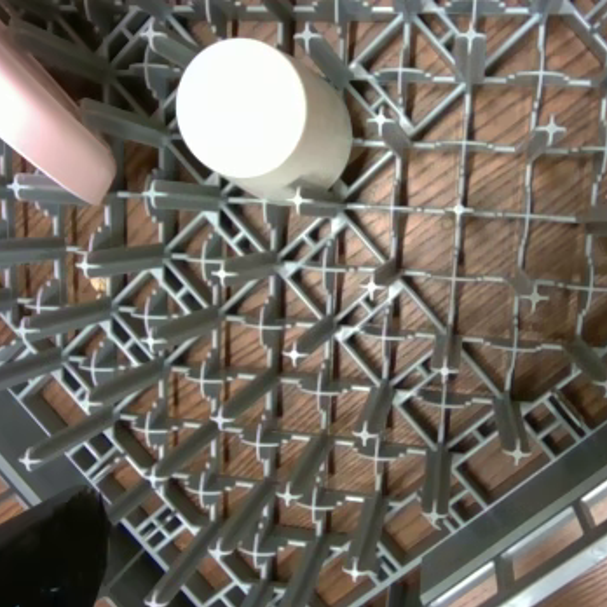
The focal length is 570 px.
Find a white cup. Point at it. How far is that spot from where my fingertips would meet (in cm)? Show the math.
Where the fingertips would meet: at (369, 519), depth ≈ 9.5 cm
White cup: at (264, 122), depth ≈ 23.9 cm
Forward = object depth - fingertip depth = 23.9 - 9.5 = 14.4 cm
Right of the fingertips ≈ -4.5 cm
Down from the fingertips ≈ -11.5 cm
Distance = √(forward² + right² + down²) = √(14.4² + (-4.5)² + (-11.5)²) = 19.0 cm
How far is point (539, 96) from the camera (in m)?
0.314
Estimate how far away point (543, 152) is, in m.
0.309
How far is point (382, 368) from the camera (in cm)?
35.3
